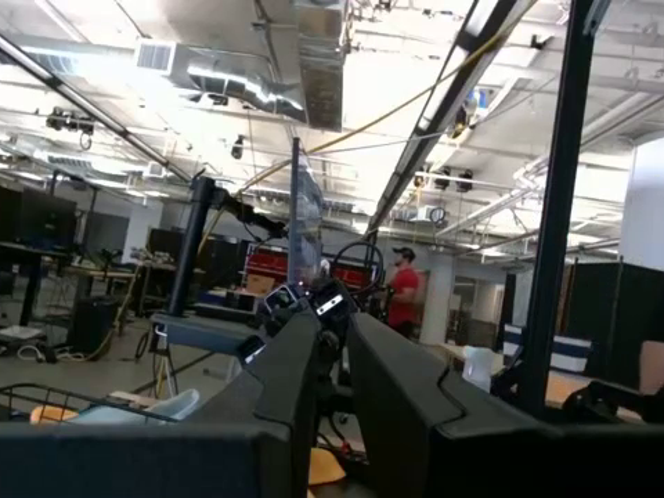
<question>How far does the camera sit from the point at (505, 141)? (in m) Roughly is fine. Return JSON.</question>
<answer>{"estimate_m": 4.49}</answer>
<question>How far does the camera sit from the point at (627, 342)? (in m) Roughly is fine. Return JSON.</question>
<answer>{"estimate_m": 3.59}</answer>
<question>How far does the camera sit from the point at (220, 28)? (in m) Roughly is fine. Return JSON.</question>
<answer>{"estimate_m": 3.41}</answer>
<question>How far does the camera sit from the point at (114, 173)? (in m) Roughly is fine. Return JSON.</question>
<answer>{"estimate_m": 5.39}</answer>
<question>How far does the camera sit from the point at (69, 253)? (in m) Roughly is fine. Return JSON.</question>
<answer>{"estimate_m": 4.59}</answer>
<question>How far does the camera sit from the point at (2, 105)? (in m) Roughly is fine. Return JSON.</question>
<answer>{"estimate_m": 4.75}</answer>
